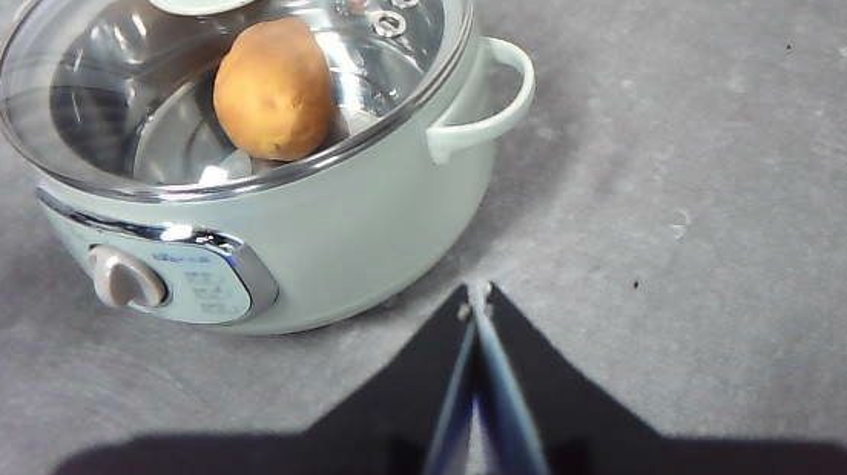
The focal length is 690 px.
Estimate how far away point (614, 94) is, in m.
0.49
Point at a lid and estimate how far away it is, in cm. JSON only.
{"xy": [105, 74], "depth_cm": 40.0}
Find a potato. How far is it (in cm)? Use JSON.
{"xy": [272, 92], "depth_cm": 37.4}
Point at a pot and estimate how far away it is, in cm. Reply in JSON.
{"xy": [197, 232], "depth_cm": 29.5}
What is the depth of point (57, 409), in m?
0.37
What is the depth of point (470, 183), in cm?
37.5
